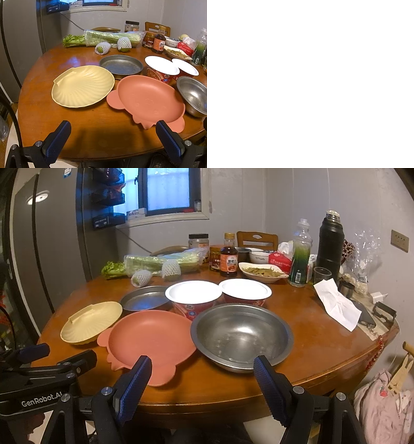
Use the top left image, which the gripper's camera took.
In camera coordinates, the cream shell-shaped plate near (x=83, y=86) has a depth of 249 millimeters.
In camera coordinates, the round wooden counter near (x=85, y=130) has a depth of 167 millimeters.
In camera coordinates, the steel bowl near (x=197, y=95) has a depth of 213 millimeters.
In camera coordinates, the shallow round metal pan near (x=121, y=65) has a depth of 342 millimeters.
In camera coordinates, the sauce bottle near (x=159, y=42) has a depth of 430 millimeters.
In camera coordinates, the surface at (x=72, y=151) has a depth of 135 millimeters.
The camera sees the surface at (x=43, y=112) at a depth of 194 millimeters.
